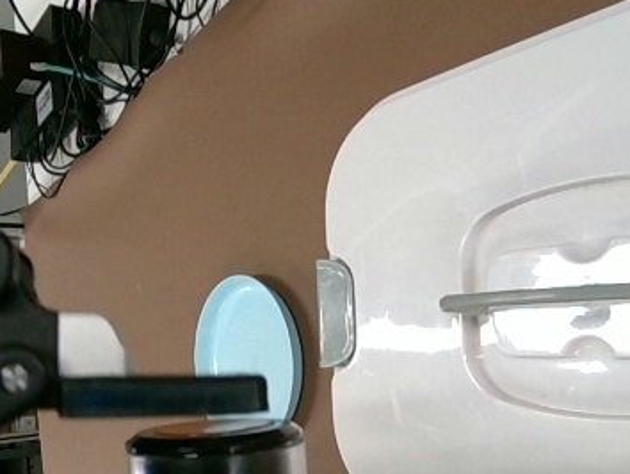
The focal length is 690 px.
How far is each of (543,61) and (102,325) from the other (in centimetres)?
23.1

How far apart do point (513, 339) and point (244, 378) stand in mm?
185

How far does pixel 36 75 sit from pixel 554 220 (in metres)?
0.987

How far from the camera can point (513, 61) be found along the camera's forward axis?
319 millimetres

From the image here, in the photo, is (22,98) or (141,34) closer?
(141,34)

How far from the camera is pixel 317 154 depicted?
2.121ft

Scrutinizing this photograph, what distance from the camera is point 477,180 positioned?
33.0 cm

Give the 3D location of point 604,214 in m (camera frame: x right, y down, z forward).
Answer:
(0.116, -0.008, 0.286)

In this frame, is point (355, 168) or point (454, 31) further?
point (454, 31)

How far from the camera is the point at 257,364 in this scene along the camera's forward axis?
67.0cm

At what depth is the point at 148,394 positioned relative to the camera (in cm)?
15.1

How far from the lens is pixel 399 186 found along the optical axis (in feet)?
1.195

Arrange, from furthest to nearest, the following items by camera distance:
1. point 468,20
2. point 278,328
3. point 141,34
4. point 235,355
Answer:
point 141,34
point 235,355
point 278,328
point 468,20

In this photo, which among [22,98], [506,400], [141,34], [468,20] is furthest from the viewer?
[22,98]

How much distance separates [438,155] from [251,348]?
1.267 ft

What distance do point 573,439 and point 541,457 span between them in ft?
0.057

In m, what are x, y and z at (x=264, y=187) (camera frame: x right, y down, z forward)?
(-0.052, -0.048, 0.707)

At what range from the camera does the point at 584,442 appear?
0.933 feet

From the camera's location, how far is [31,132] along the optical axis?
1.171 m

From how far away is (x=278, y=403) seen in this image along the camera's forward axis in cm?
63.8

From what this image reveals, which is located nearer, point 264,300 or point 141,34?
point 264,300

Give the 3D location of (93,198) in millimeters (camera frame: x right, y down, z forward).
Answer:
(-338, -57, 1041)

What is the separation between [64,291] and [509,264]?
94.7cm
